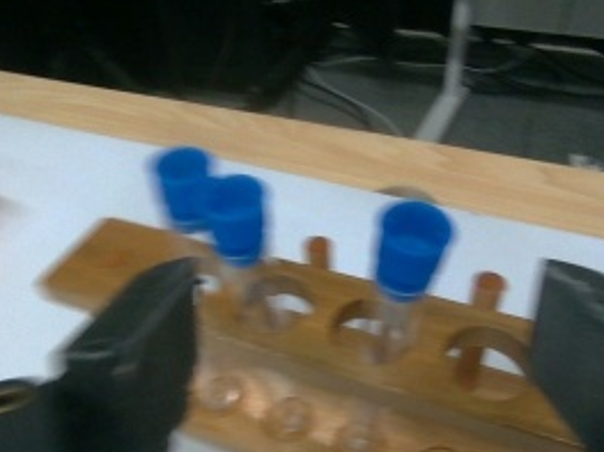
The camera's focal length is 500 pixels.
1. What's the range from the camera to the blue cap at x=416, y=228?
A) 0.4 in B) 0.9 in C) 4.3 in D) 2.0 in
C
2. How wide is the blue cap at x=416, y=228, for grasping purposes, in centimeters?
1.3 cm
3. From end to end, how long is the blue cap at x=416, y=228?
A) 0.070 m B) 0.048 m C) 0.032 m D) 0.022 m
D
